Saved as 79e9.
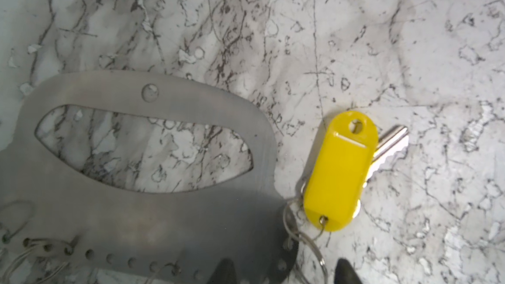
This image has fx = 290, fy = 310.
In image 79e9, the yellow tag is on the right.
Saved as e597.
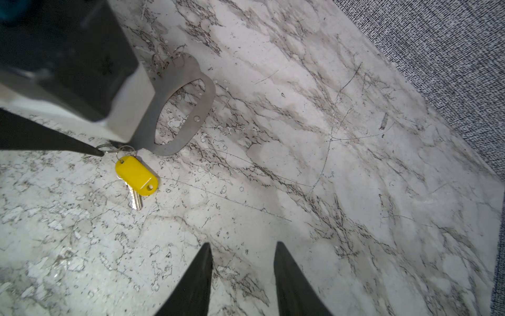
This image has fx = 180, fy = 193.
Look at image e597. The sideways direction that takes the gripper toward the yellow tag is left.
